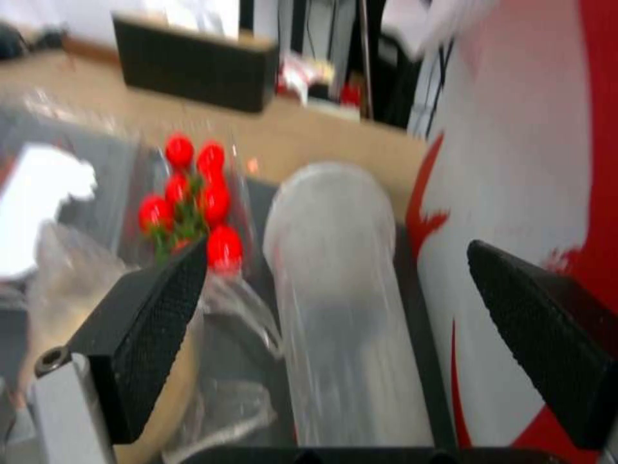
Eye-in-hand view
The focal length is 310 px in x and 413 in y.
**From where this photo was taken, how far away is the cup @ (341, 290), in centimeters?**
16.6

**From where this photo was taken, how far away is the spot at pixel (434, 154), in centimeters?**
24.9

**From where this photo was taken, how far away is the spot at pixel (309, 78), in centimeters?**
100.7

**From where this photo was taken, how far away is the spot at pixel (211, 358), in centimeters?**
19.5

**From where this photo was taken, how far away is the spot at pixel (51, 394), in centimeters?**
6.0

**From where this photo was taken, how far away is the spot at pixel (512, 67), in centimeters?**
13.7

